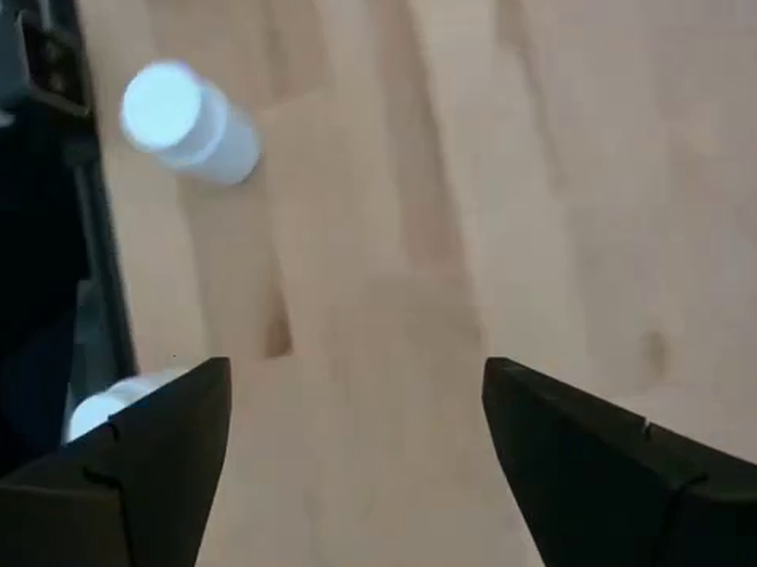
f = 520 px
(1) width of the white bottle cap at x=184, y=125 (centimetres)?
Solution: 3.8cm
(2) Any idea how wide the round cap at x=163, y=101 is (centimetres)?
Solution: 3.5cm
